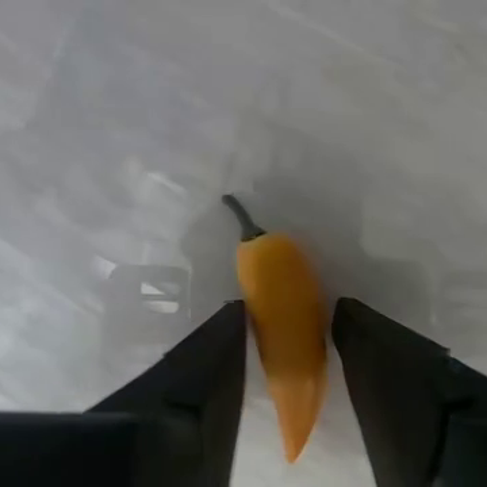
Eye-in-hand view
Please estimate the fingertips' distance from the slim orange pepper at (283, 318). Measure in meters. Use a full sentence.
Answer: The slim orange pepper at (283, 318) is located 0.016 m from the end effector's fingertips.
